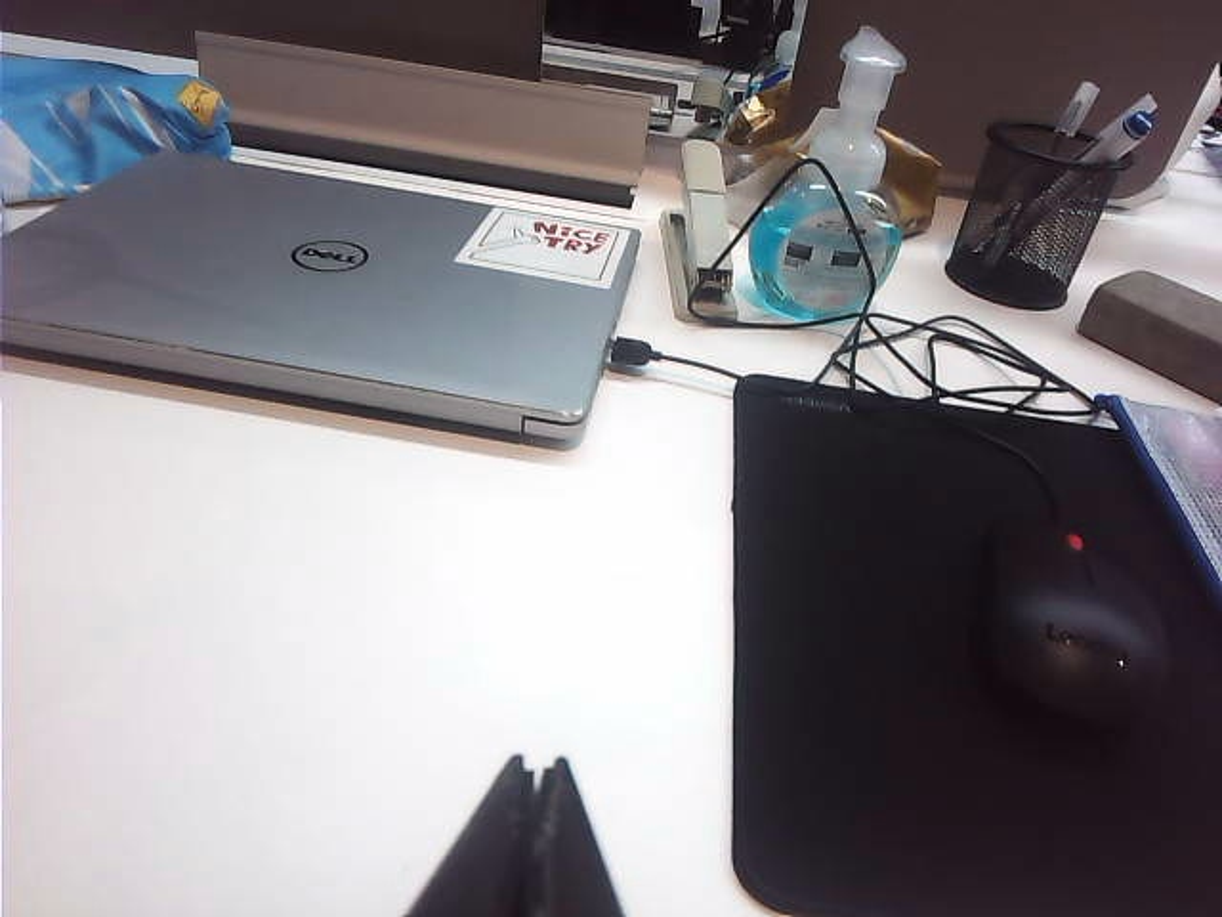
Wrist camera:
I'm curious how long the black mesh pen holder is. 112mm
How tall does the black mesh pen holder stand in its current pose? 94mm
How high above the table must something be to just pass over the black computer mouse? 32mm
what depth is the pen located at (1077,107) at 580mm
